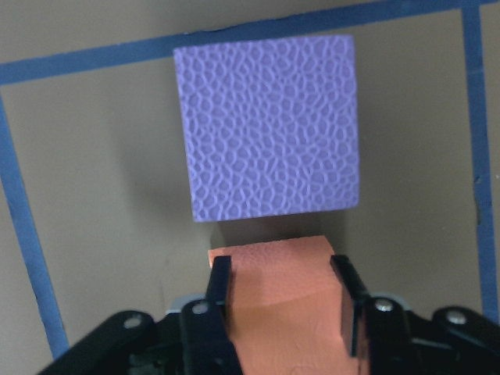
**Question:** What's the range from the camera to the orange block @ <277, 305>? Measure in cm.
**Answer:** The depth is 13.2 cm.

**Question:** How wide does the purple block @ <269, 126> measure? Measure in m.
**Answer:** My estimate is 0.059 m.

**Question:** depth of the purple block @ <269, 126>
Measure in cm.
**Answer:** Approximately 12.3 cm.

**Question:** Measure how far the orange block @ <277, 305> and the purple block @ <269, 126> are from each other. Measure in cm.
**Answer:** About 6.4 cm, straight-line.

